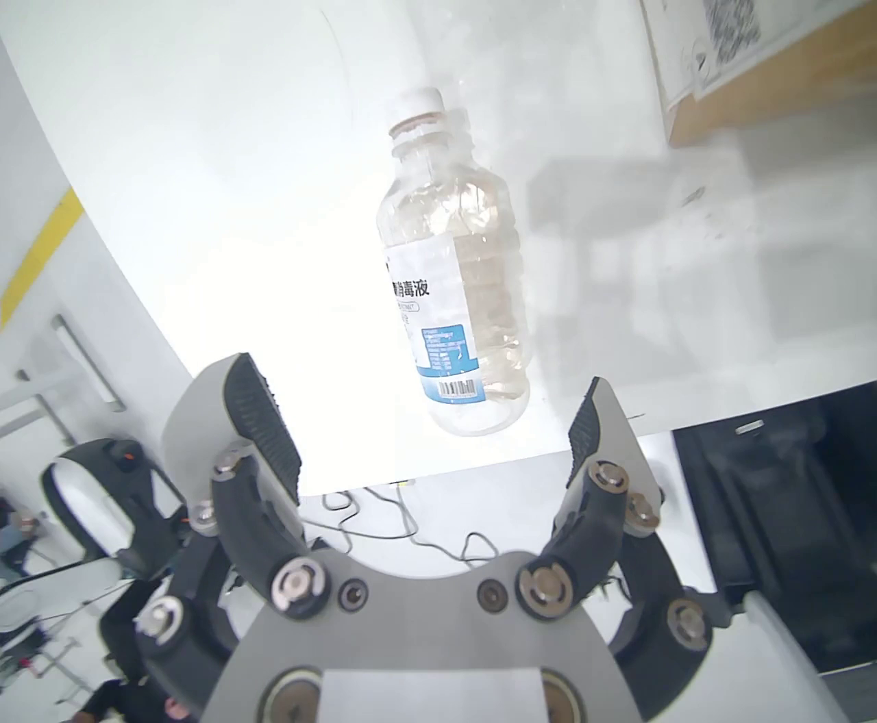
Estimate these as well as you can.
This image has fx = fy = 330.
The bottle — how long is it? Roughly is fine.
18 cm

